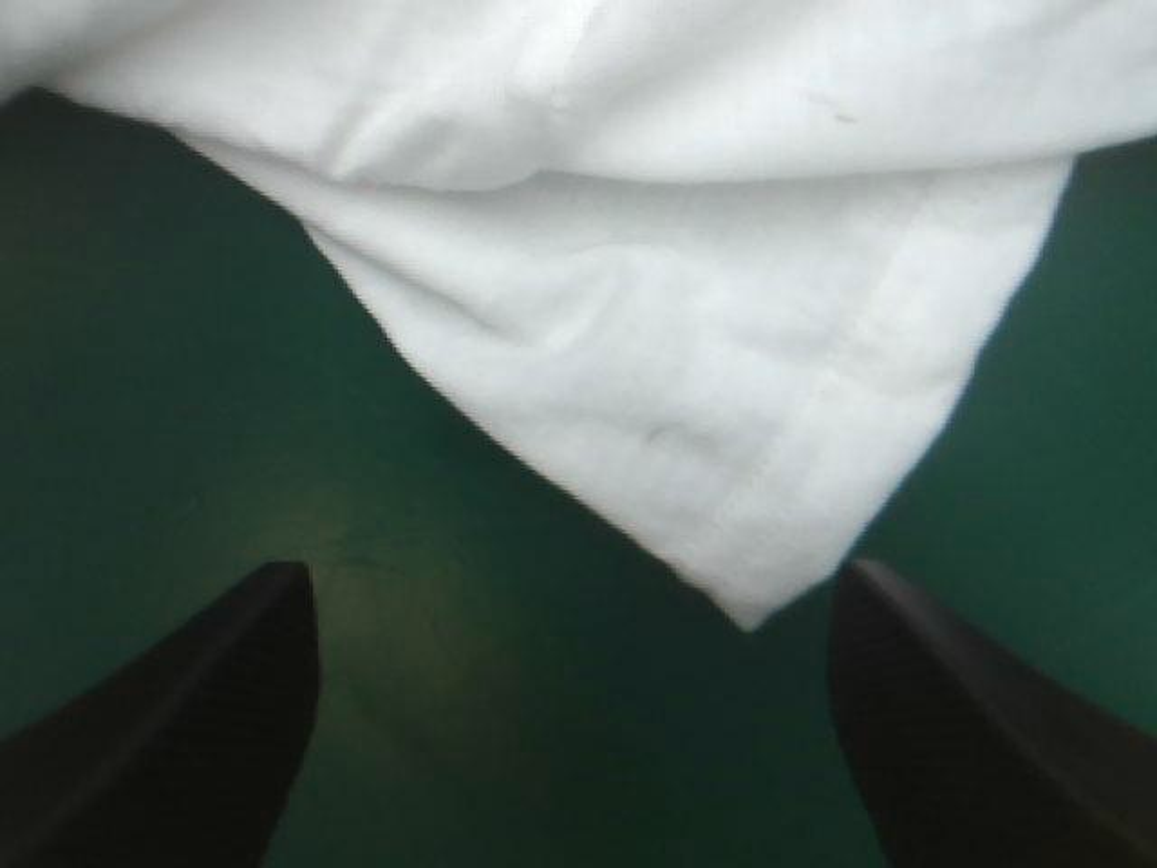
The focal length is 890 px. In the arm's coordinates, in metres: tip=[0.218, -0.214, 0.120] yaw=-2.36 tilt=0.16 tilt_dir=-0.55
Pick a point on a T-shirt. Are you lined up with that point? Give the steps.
T-shirt: at (725, 454)
Spot straight below the gripper: (587, 526)
Offset right in the image ≈ 0.023 m
Offset up in the image ≈ 0.015 m
Image right, in the arm's axes = (cos(yaw), sin(yaw)) = (cos(-2.36), sin(-2.36)) = (-0.710, -0.704)
Image up, in the arm's axes = (-sin(yaw), cos(yaw)) = (0.704, -0.710)
Move = offset right * image right + offset up * image up = 0.023 * (-0.710, -0.704) + 0.015 * (0.704, -0.710) = (-0.006, -0.027) m
Target = tip + move = (0.218, -0.214) + (-0.006, -0.027) = (0.212, -0.241) m
Distance to move = sqrt((-0.006)^2 + (-0.027)^2) = 0.028 m
Lined up (within 0.02 m)? 0.028 >= 0.02, so no
